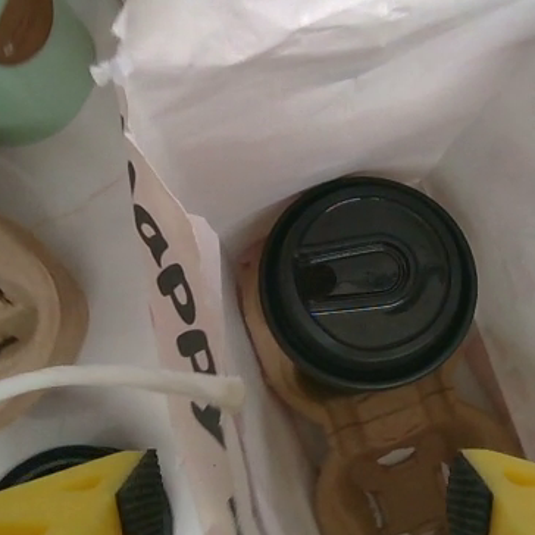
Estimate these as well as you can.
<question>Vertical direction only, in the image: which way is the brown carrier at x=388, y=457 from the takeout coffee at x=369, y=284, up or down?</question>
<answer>down</answer>
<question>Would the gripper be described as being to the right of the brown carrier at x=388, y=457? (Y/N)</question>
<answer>N</answer>
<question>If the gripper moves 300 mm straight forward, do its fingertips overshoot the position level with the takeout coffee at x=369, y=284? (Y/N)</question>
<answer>Y</answer>
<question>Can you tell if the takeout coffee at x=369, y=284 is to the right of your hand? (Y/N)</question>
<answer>Y</answer>
